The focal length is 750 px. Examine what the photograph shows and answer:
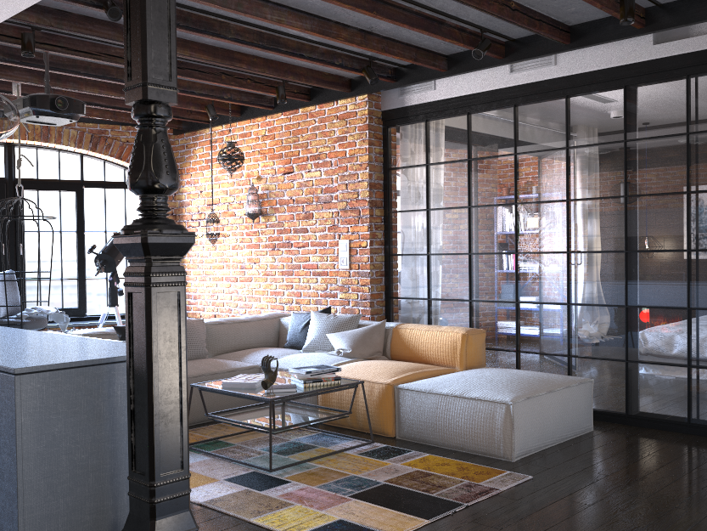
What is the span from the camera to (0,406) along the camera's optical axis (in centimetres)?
248

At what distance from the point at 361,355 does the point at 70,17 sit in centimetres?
304

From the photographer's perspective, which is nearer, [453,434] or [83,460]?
[83,460]

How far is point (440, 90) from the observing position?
6.15 m

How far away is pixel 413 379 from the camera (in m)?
5.05

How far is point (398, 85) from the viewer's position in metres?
6.18

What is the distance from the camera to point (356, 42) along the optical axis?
5.09 meters

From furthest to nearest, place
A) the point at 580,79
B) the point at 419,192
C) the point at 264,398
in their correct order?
1. the point at 419,192
2. the point at 580,79
3. the point at 264,398

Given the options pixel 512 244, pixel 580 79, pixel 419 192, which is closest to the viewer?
pixel 580 79

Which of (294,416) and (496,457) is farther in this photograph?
(294,416)

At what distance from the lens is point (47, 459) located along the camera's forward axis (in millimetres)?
2470

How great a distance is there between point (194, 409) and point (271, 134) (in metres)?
3.10

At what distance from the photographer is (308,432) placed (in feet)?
16.6

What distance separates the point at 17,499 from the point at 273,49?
3.65 metres

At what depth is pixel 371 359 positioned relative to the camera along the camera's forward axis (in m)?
5.71

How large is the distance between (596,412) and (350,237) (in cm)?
255

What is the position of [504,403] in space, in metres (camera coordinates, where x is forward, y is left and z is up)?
(4.30, -0.87, -0.79)

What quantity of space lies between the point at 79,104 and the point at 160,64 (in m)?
3.22

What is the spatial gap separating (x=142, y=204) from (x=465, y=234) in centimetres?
395

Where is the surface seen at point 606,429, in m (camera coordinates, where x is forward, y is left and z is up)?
(5.02, -1.70, -1.10)

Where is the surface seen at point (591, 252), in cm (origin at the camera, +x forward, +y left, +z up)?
(530, -168, 9)

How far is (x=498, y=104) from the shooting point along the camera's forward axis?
5.80 meters

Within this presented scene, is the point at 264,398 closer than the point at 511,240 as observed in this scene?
Yes
